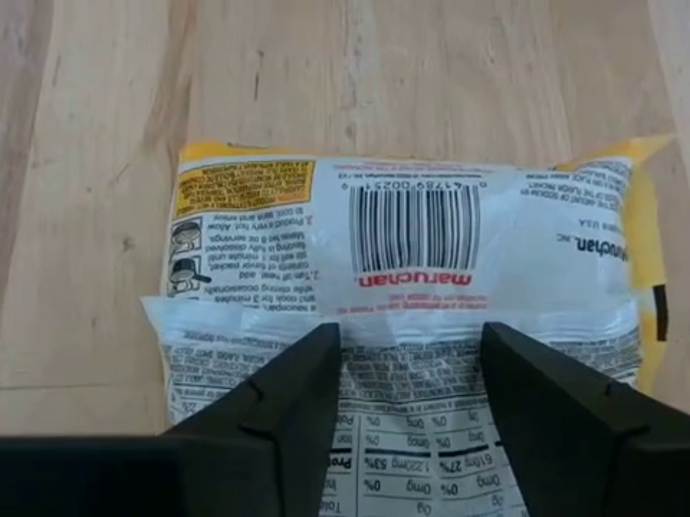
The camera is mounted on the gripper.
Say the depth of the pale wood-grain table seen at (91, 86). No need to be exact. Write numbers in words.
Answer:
Fifteen centimetres
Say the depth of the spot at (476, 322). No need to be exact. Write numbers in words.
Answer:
Eleven centimetres
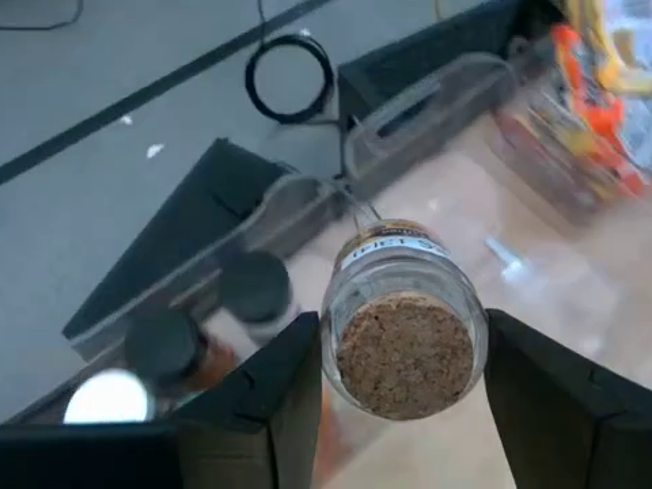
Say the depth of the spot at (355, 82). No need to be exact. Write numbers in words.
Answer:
Eighty-two centimetres
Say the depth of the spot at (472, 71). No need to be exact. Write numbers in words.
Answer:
Thirty-seven centimetres
